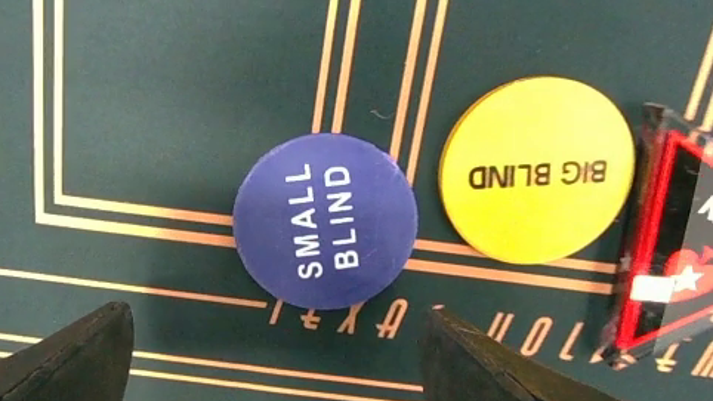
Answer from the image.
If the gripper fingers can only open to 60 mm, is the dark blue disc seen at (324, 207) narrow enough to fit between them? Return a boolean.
true
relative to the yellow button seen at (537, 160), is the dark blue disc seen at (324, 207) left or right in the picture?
left
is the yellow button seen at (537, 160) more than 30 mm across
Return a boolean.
true
